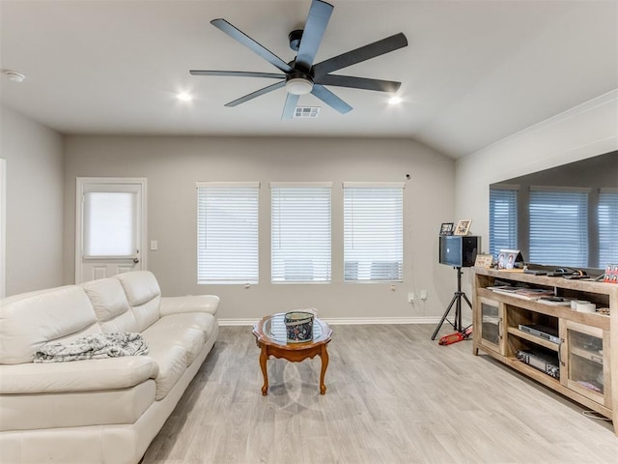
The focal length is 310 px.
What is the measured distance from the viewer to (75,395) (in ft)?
5.23

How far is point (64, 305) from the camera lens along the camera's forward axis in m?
2.06

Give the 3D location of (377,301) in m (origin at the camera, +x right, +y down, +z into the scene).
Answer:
(1.05, 1.06, 4.71)

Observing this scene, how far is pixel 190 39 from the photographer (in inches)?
94.0

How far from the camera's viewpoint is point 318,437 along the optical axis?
2.02 metres

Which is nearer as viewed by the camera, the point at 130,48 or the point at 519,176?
the point at 130,48

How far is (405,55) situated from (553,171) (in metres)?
1.74

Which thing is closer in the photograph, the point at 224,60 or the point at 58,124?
the point at 224,60

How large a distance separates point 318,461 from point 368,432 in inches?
17.3

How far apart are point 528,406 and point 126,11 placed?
413 cm

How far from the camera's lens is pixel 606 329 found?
6.90ft

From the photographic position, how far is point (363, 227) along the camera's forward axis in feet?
15.6

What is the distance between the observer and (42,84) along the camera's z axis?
3.08 m

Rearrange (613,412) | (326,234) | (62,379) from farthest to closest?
(326,234) > (613,412) > (62,379)

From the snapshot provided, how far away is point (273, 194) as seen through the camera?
185 inches

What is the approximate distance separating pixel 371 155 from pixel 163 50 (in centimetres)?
315

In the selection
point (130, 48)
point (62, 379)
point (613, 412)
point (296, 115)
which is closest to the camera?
point (62, 379)

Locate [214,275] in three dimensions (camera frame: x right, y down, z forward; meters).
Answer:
(-1.43, 0.67, 4.65)

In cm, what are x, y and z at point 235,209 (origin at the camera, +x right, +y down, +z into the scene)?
(-113, -35, 467)

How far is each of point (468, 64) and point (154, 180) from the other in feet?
14.0

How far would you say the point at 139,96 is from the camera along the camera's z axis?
3.33 metres

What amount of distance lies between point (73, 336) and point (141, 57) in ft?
7.47

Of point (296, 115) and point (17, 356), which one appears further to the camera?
point (296, 115)
